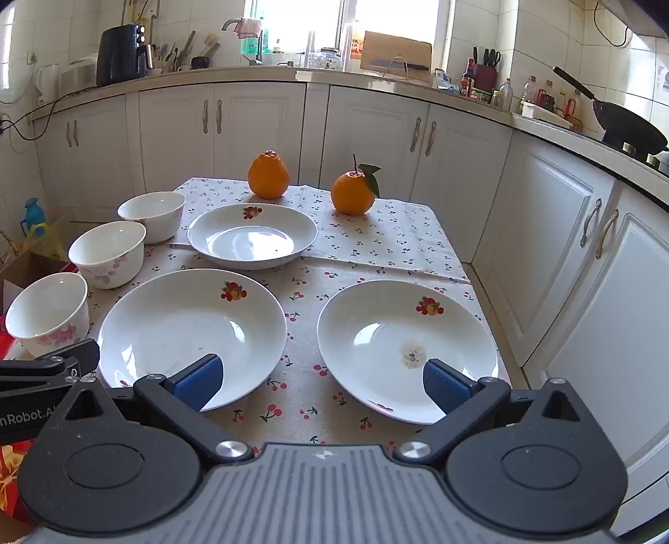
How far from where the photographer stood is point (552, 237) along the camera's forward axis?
2.490ft

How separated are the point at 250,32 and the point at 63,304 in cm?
145.2

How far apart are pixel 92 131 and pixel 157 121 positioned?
0.416 m

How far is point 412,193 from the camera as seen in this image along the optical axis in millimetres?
1203

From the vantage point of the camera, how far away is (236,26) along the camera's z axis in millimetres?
1026

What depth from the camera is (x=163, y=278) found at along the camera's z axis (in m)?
0.307

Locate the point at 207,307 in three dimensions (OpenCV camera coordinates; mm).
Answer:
(-124, 22, 316)

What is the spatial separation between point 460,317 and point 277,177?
0.408m

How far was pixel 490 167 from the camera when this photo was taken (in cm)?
108.6

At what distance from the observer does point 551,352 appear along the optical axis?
28.57 inches

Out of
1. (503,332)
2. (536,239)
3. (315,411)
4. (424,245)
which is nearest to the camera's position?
(315,411)

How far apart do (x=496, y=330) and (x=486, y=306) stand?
0.144 meters

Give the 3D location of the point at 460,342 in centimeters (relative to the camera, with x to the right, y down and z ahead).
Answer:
(14.6, 5.8, 30.7)

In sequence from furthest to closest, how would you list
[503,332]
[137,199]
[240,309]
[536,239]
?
[503,332] > [536,239] > [137,199] > [240,309]

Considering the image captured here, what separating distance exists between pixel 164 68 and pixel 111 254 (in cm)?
153.7

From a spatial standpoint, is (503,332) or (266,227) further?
(503,332)

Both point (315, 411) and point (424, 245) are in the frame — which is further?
point (424, 245)

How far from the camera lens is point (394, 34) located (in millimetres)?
1206

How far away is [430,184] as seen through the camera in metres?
1.173

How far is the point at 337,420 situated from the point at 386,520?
8.38 inches

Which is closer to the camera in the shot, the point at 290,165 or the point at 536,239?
the point at 536,239

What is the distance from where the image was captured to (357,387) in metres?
0.256

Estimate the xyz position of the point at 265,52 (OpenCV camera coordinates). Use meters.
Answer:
(-0.299, -1.188, 1.232)
